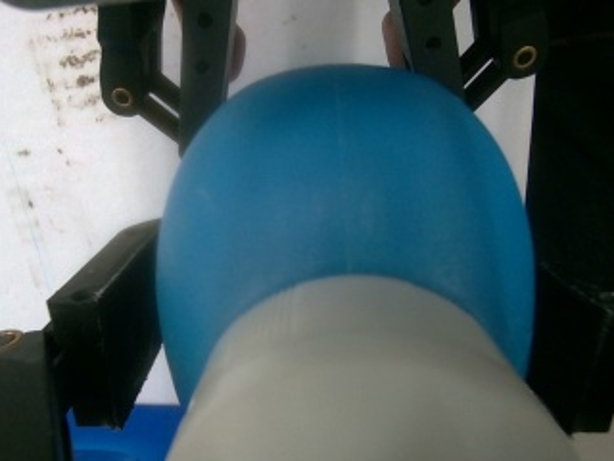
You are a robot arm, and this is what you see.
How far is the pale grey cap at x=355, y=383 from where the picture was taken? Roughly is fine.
4 centimetres
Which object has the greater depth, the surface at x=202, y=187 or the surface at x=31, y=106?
the surface at x=31, y=106
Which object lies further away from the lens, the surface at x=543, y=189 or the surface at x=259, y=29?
the surface at x=543, y=189
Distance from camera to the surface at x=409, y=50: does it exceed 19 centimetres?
no
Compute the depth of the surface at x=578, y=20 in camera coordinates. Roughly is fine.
29 centimetres
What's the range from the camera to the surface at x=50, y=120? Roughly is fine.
23 centimetres
